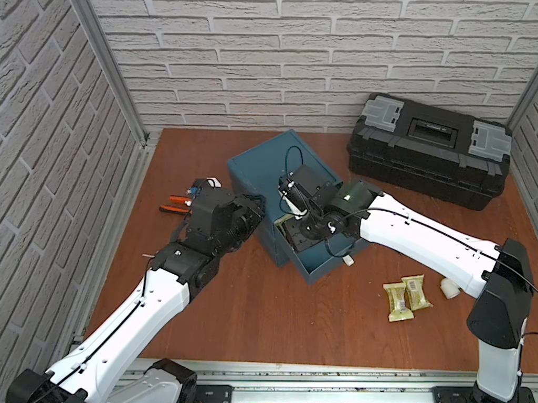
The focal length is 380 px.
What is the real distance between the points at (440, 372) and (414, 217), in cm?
47.8
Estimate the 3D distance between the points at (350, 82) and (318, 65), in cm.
11.0
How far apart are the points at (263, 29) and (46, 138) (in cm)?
56.4
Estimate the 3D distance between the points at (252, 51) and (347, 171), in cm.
43.9
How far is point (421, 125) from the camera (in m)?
1.022
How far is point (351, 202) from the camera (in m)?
0.565
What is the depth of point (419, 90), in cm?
114.1
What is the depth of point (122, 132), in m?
1.164
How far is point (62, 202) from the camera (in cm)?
86.9
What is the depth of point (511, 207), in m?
1.072
